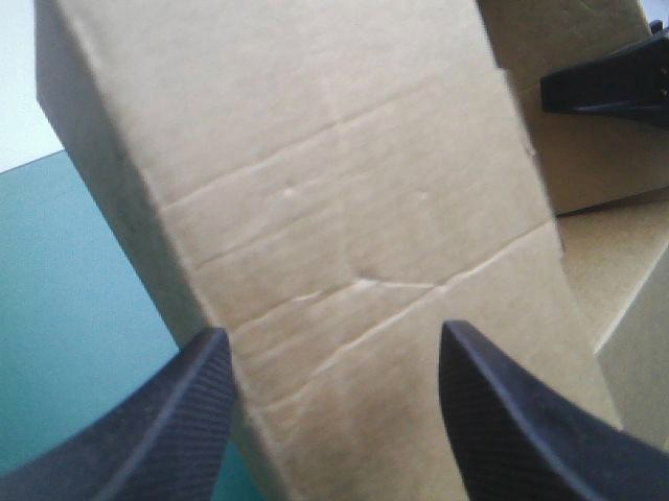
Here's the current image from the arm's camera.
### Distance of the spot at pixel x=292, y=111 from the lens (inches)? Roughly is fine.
I'd say 5 inches.

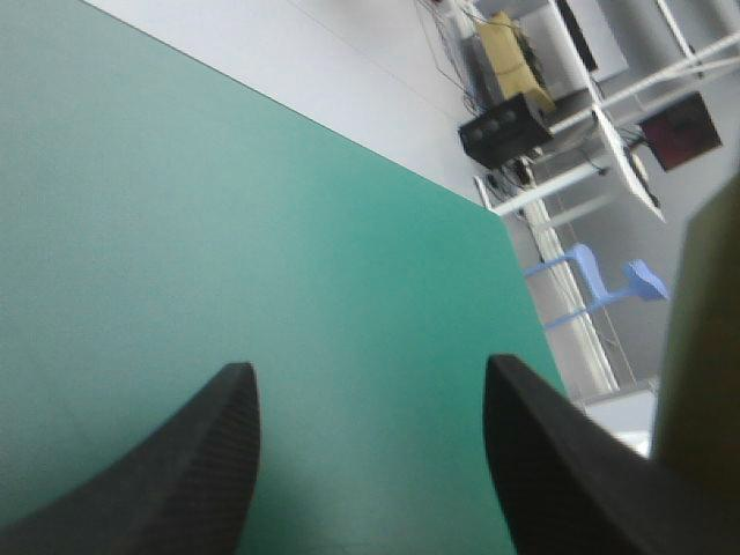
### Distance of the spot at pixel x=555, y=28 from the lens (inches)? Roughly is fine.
I'd say 178 inches.

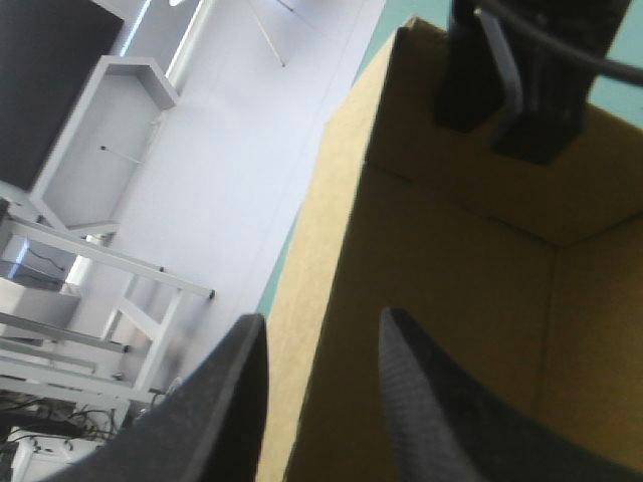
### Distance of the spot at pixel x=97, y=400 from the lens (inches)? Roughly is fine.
I'd say 103 inches.

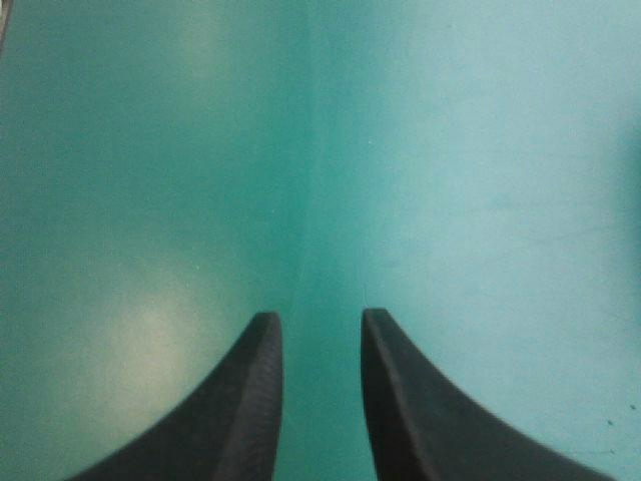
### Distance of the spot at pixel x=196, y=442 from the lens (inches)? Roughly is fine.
I'd say 3 inches.

